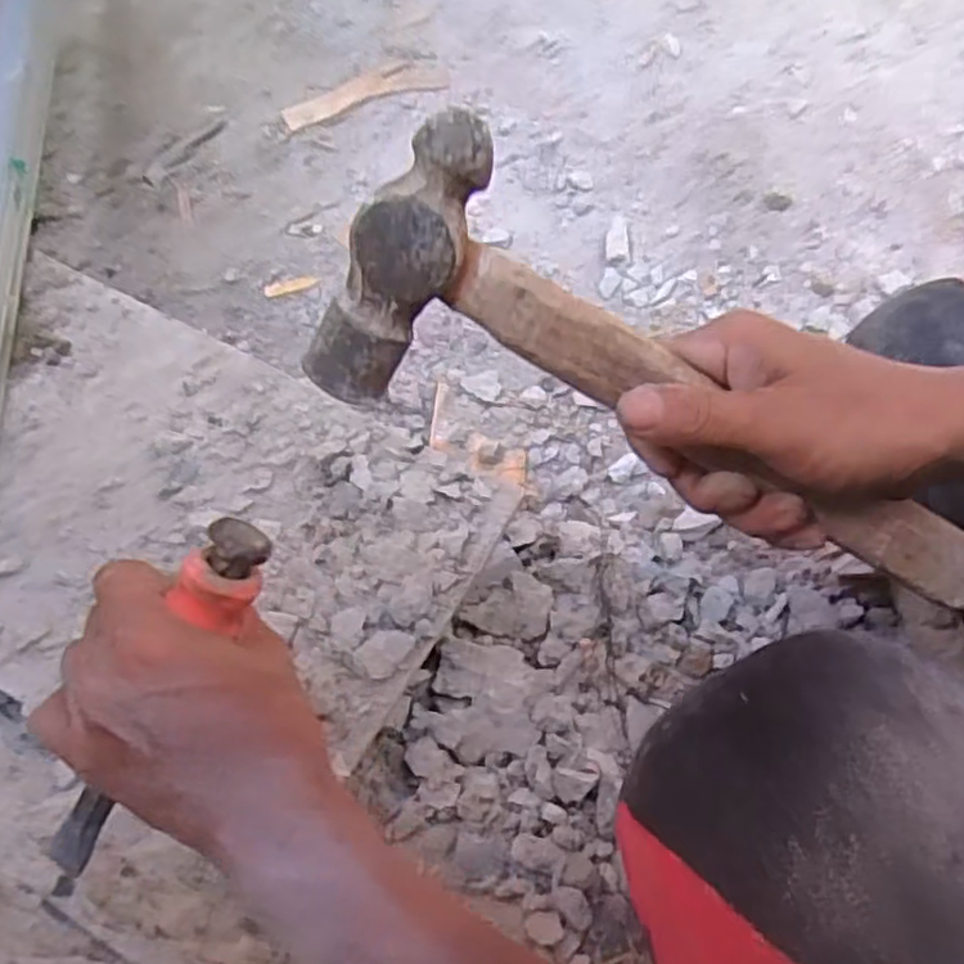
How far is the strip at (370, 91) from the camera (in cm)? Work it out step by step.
Edges: (281, 118), (444, 69)
Physical span: about 19.3 cm
Apparent span = sqrt((444 - 281)^2 + (118 - 69)^2) = 170 px
Focal length: about 850 px
Distance = focal length * physical span / apparent span = 850 * 19.3 / 170 = 96.5 cm
